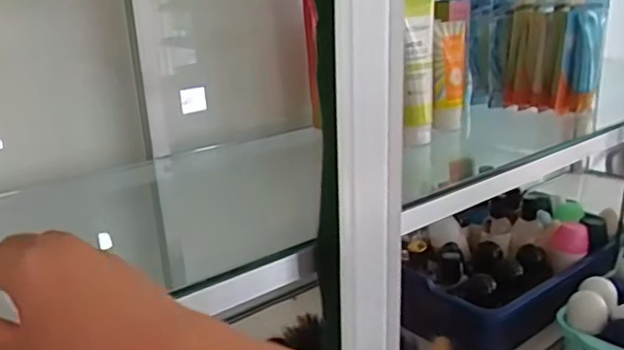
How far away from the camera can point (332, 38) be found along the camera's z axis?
356 millimetres

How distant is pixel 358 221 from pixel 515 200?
1.490ft

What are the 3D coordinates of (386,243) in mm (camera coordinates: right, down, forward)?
(53, 50, 425)

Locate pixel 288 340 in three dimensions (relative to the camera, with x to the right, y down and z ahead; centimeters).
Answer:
(-2.6, 17.9, 64.0)

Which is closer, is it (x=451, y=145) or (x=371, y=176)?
(x=371, y=176)

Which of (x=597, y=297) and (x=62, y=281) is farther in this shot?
(x=597, y=297)

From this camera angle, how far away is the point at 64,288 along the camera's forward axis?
0.280 m

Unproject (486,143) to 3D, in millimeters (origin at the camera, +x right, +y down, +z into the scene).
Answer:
(243, -44, 825)

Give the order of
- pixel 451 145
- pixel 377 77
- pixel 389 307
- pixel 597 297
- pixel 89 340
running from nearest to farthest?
pixel 89 340 < pixel 377 77 < pixel 389 307 < pixel 597 297 < pixel 451 145

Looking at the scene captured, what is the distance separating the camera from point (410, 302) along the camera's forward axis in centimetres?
72.0

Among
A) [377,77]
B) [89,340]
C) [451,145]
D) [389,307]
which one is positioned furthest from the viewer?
[451,145]

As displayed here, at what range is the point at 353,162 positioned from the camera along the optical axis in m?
0.385

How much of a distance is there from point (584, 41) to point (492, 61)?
117 millimetres

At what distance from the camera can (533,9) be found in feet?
2.416

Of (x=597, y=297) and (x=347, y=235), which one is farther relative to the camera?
(x=597, y=297)

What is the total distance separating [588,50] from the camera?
713 millimetres

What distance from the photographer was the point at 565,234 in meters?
0.726

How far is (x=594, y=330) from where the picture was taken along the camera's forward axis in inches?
22.88

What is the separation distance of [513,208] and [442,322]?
195 millimetres

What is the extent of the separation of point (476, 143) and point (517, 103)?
0.263 ft

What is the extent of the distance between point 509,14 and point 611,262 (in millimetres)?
342

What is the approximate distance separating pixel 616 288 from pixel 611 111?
2.456 feet

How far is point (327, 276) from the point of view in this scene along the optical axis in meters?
0.412
